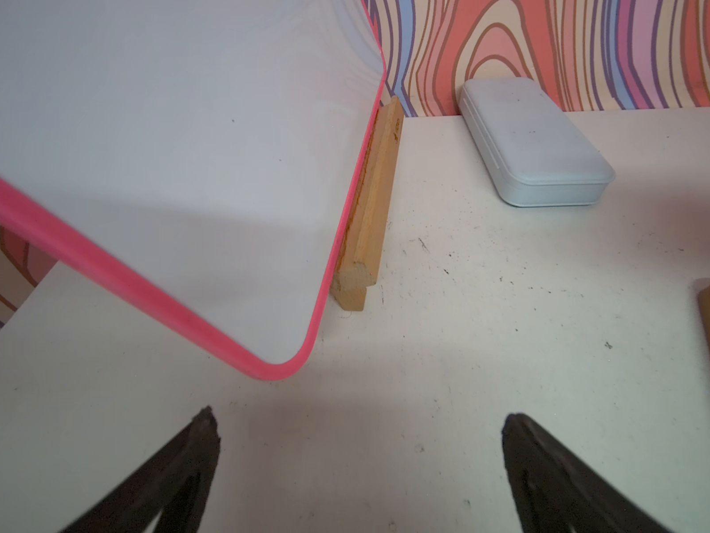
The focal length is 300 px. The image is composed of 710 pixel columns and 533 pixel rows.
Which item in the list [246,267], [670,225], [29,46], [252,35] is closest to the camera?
[29,46]

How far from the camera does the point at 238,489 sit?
0.15 meters

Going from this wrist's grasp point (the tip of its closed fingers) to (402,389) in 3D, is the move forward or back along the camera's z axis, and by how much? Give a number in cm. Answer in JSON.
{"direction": "forward", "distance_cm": 7.7}

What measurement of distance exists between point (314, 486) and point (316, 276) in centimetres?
9.7

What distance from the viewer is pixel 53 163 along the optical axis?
0.07 metres

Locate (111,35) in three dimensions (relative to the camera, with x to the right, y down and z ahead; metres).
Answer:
(-0.064, -0.057, 0.078)

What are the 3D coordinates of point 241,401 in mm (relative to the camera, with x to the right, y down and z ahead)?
(-66, 73, 175)

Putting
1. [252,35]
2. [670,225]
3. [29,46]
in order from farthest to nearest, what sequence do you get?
[670,225] > [252,35] > [29,46]

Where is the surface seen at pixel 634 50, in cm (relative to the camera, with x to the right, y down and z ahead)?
(33.4, -24.2, 34.6)

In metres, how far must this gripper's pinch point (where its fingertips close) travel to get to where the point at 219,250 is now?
0.07

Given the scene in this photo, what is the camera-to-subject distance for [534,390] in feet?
0.55

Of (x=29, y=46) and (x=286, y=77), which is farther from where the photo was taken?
(x=286, y=77)

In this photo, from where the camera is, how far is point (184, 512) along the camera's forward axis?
0.267 feet

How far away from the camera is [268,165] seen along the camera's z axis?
0.13m

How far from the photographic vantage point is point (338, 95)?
20.6cm

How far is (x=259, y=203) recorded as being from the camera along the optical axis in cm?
12.1

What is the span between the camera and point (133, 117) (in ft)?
0.27

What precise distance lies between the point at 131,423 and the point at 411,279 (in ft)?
0.63

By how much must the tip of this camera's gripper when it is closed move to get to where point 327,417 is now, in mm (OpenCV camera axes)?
(-17, 29, 71)

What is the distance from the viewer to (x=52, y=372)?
19.3 cm

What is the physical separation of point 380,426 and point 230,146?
0.481ft

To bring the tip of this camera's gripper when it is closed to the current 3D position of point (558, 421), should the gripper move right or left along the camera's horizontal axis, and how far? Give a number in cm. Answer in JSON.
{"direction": "right", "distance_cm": 10.7}

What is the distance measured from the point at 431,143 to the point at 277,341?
0.958 feet

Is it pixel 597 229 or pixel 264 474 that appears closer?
pixel 264 474

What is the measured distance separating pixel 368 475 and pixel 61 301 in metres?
0.25

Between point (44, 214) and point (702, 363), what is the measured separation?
29.5cm

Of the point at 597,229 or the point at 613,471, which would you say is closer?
the point at 613,471
